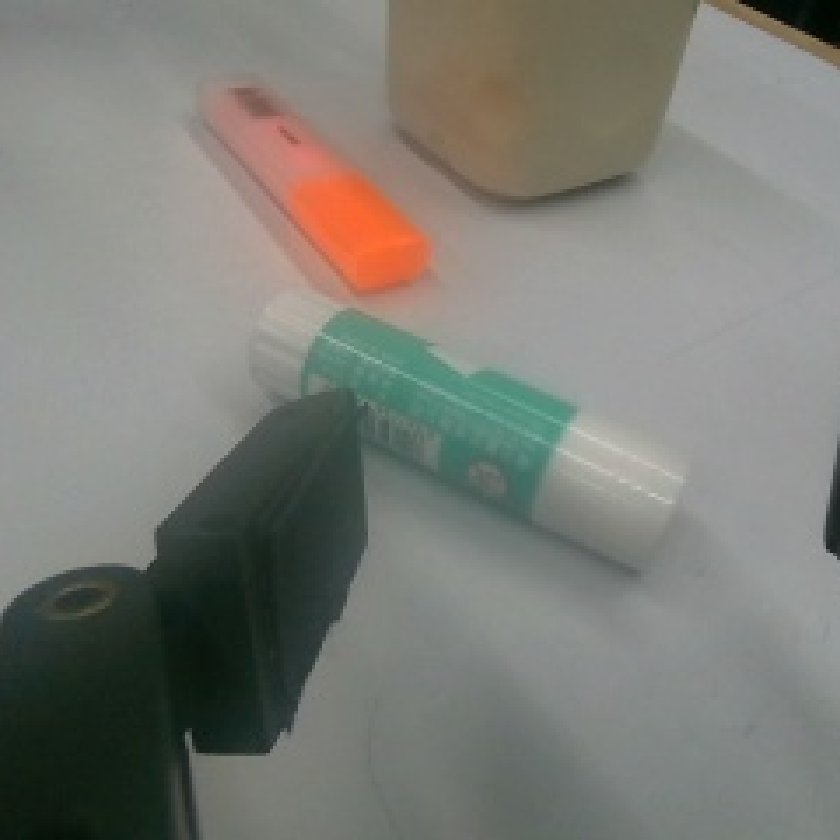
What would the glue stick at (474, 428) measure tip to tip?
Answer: approximately 3.7 in
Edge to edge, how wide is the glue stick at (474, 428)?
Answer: approximately 0.9 in
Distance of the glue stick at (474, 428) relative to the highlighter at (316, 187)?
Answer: approximately 4.3 in
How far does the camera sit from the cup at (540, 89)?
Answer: approximately 8.9 in
